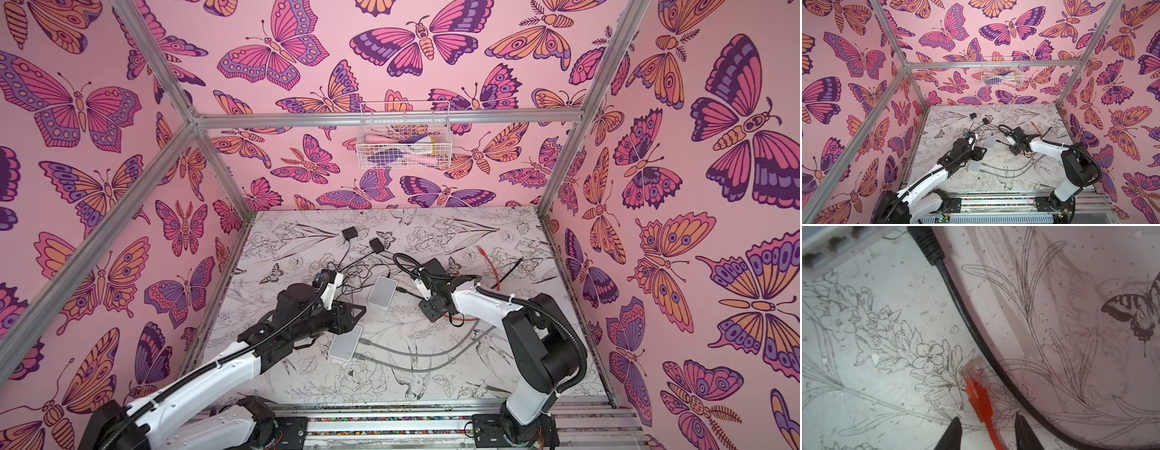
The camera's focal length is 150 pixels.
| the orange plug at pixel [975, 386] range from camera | 10.6 centimeters. |
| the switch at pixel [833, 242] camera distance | 8.9 centimeters. |
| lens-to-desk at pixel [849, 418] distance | 10.9 centimeters. |
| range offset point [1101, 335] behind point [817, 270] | 2.6 centimeters. |
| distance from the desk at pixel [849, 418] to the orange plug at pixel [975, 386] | 9.2 centimeters. |
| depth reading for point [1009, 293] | 11.5 centimeters. |
